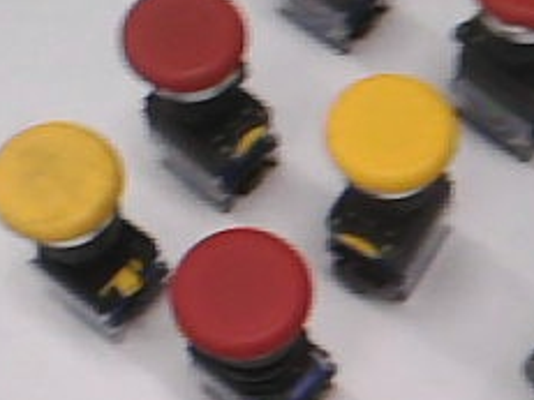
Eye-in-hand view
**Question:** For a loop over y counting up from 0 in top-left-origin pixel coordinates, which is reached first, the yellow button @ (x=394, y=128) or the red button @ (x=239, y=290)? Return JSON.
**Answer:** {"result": "the yellow button"}

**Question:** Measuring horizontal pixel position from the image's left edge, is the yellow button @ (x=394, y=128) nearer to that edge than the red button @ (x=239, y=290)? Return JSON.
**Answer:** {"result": "no"}

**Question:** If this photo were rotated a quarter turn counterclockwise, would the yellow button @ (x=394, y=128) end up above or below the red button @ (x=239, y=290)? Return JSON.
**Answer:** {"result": "above"}

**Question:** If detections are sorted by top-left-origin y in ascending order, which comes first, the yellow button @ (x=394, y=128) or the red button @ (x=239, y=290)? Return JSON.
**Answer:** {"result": "the yellow button"}

